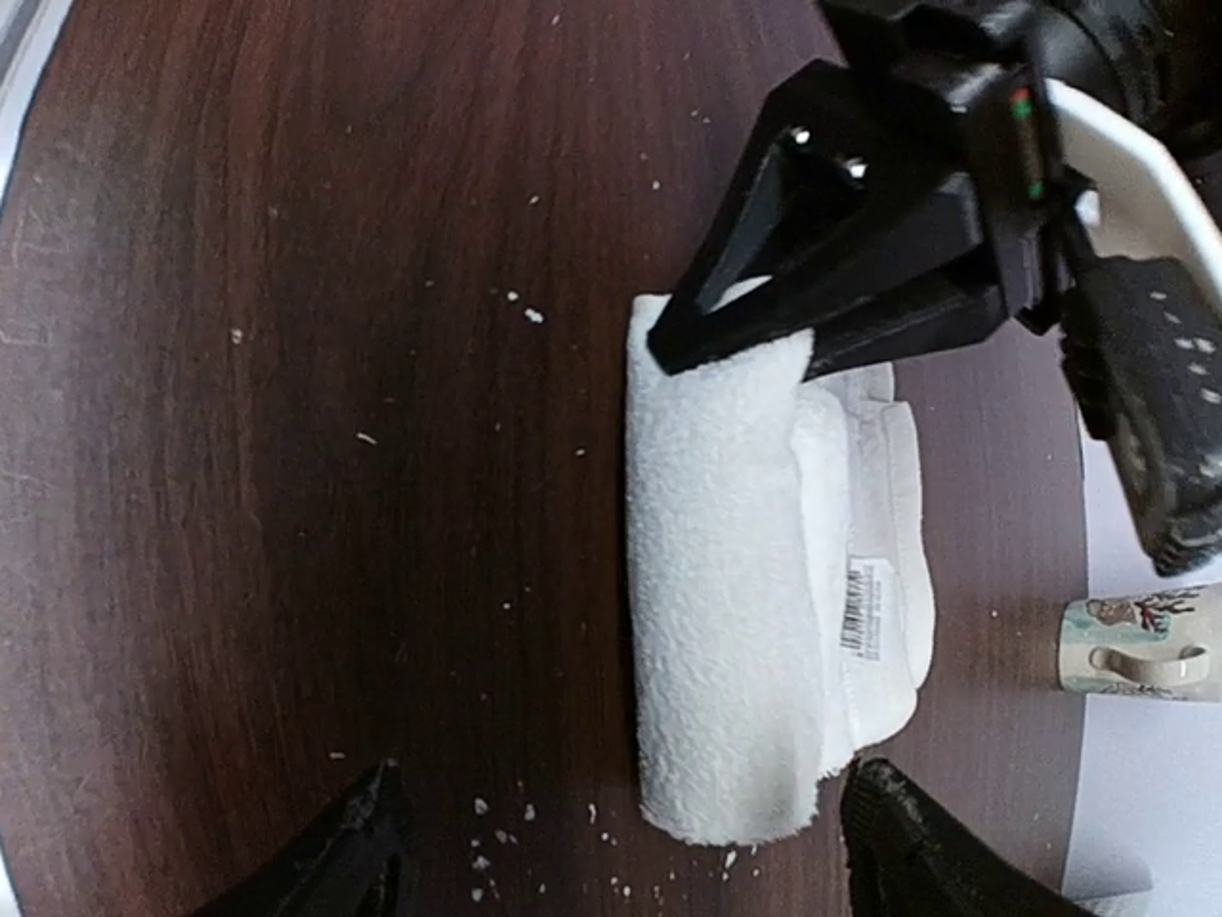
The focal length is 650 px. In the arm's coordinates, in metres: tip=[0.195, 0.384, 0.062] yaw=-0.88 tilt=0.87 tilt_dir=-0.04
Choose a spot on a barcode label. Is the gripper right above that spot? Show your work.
Barcode label: pixel (863, 608)
Spot straight below the gripper: (485, 738)
Error right in the image ≈ 0.117 m
Error up in the image ≈ 0.024 m
Image right, in the arm's axes = (cos(yaw), sin(yaw)) = (cos(-0.88), sin(-0.88)) = (0.637, -0.771)
Image up, in the arm's axes = (-sin(yaw), cos(yaw)) = (0.771, 0.637)
Move = error right × image right + error up × image up = 0.117 × (0.637, -0.771) + 0.024 × (0.771, 0.637) = (0.093, -0.075) m
New position = tip + move = (0.195, 0.384) + (0.093, -0.075) = (0.288, 0.309) m
Length of the move = √(0.093² + (-0.075)²) = 0.119 m
Lined up (within 0.02 m)? 0.119 ≥ 0.02, so no
